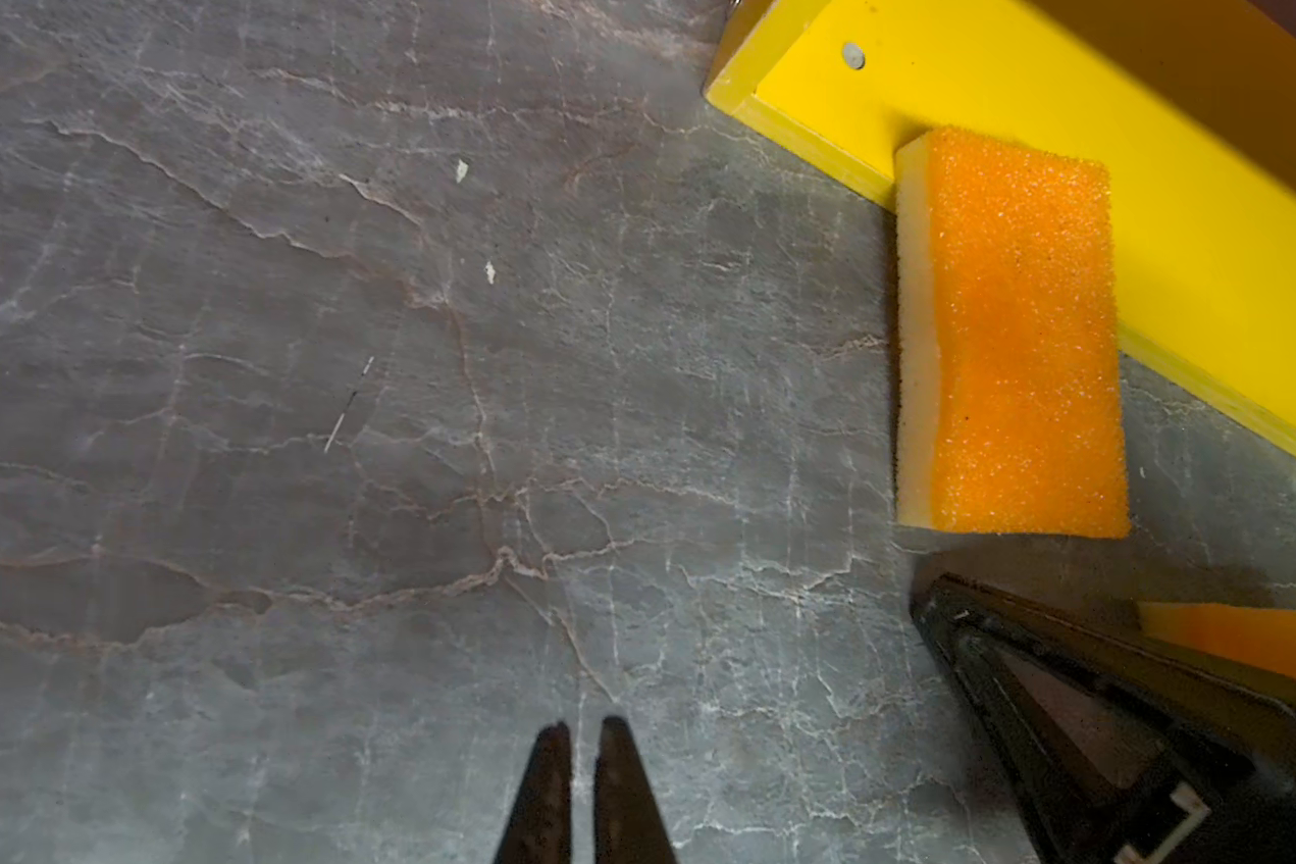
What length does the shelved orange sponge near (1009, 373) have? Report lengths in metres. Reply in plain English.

The true length of the shelved orange sponge near (1009, 373), not its pixel size, is 0.115 m.

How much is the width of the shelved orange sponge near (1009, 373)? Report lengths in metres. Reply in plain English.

The breadth of the shelved orange sponge near (1009, 373) is about 0.072 m.

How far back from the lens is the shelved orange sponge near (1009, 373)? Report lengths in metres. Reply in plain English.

Measured from the camera, the shelved orange sponge near (1009, 373) is 0.210 m away.

